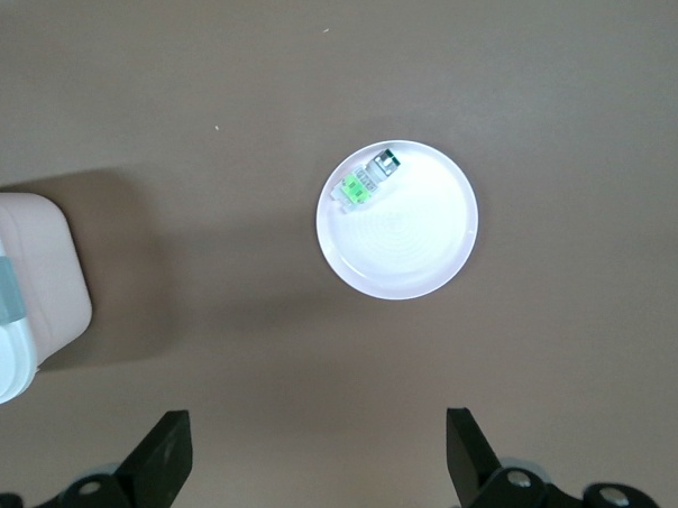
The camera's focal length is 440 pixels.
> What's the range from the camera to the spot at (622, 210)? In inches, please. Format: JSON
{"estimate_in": 19.0}
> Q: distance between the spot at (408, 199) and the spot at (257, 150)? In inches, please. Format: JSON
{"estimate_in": 7.4}
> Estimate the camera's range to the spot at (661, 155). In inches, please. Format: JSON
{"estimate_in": 18.4}
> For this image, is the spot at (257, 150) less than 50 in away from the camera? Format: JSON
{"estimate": true}
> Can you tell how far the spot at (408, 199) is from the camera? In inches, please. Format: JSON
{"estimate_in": 20.0}
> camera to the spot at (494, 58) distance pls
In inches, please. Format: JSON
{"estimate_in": 18.5}
